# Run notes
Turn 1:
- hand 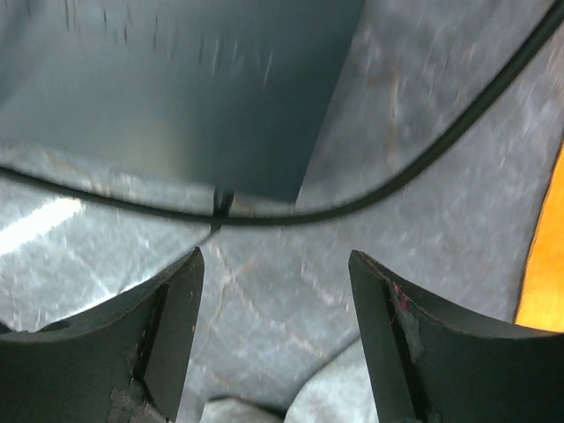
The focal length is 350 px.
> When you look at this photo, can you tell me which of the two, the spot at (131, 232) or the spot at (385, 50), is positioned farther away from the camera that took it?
the spot at (131, 232)
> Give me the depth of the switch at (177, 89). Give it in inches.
roughly 5.0 in
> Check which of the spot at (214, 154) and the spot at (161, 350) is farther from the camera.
the spot at (214, 154)
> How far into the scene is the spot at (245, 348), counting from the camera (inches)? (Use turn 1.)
roughly 8.9 in
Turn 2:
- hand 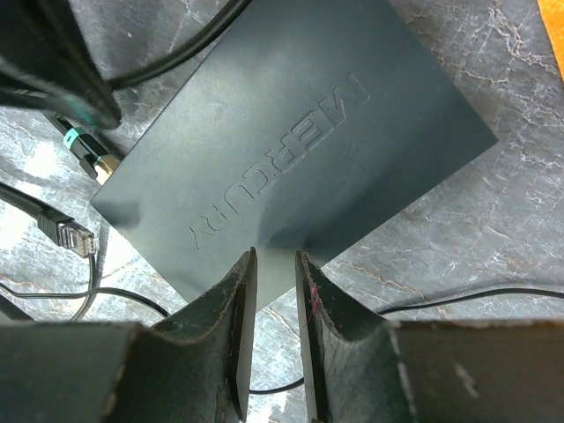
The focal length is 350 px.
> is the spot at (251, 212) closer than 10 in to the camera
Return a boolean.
true
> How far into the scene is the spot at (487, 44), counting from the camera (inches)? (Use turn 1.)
roughly 5.4 in
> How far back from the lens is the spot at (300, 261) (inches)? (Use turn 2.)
roughly 5.3 in
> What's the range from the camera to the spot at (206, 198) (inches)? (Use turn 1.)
roughly 6.6 in
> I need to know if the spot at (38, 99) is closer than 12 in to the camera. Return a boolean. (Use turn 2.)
true
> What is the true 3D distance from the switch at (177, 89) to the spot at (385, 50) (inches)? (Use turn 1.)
roughly 3.3 in
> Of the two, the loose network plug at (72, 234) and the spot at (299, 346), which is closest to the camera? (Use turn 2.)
the loose network plug at (72, 234)
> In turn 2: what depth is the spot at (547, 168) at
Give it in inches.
roughly 5.8 in
